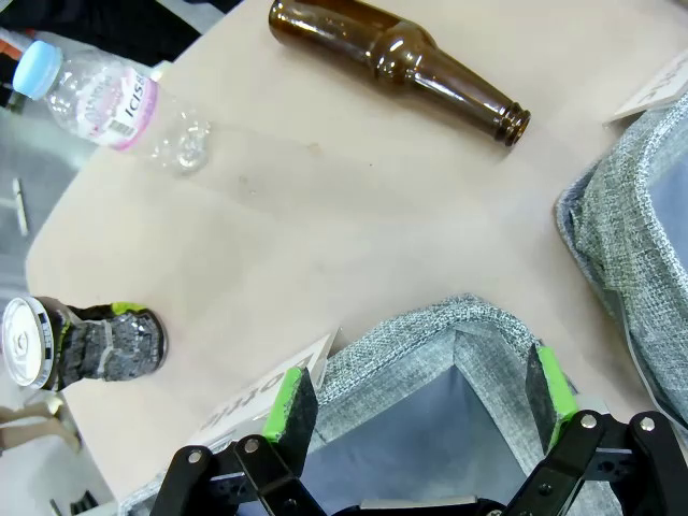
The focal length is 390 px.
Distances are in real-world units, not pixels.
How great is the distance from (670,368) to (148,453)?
1.269 feet

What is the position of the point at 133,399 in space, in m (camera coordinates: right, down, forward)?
(-0.190, 0.122, 0.301)

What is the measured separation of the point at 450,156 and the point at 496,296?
94mm

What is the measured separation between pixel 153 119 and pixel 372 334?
19.5 centimetres

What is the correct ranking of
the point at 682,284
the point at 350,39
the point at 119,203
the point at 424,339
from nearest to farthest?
1. the point at 682,284
2. the point at 424,339
3. the point at 350,39
4. the point at 119,203

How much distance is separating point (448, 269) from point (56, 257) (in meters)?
0.405

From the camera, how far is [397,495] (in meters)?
0.227

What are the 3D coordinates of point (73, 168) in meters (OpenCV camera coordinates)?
(-1.300, -0.460, 1.510)

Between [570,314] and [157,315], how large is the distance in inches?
12.16

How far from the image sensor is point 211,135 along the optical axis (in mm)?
301

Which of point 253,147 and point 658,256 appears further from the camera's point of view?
point 253,147

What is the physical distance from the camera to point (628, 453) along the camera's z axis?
7.3cm

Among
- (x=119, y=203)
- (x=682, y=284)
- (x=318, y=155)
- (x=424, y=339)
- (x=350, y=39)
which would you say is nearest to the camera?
(x=682, y=284)

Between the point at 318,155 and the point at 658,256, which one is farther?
the point at 318,155

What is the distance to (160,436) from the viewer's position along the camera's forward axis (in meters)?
0.290

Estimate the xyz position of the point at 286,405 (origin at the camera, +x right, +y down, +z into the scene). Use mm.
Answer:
(-18, 43, 111)

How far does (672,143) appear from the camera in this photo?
17.0 centimetres

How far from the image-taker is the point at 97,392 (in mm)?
317

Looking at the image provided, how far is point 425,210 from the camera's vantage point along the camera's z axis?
244 mm

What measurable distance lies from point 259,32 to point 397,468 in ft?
1.189

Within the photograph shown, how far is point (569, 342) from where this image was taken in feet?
0.691

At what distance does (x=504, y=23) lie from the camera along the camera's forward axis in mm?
237

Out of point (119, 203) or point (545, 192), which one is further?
point (119, 203)
